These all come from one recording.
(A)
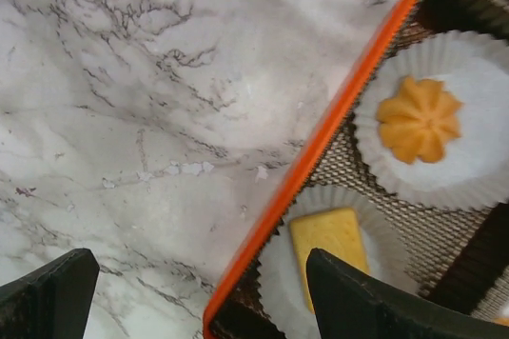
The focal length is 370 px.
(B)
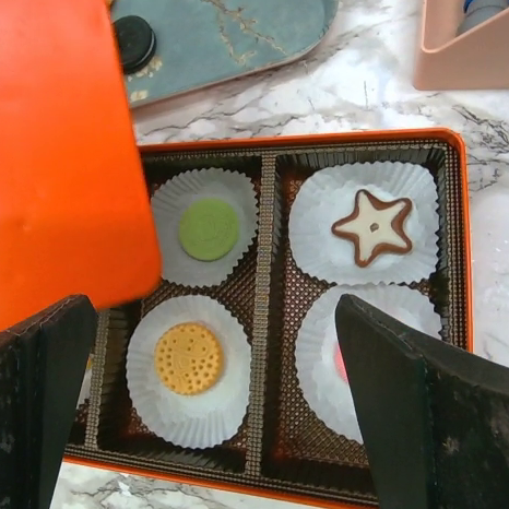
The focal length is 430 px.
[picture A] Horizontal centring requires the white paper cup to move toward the left.
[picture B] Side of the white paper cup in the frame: left.
